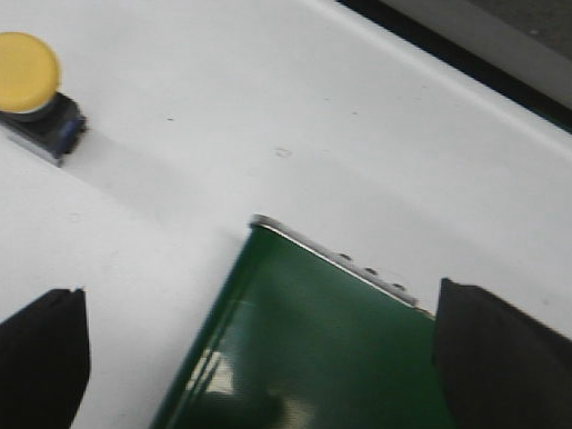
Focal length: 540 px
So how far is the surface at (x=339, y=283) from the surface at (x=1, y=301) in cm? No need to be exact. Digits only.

17

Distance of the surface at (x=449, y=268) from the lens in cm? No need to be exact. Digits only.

34

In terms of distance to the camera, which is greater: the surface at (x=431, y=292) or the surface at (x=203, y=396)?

surface at (x=431, y=292)

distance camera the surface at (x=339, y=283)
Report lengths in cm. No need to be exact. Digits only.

25

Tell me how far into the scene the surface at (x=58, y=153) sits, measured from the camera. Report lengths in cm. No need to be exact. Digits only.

29

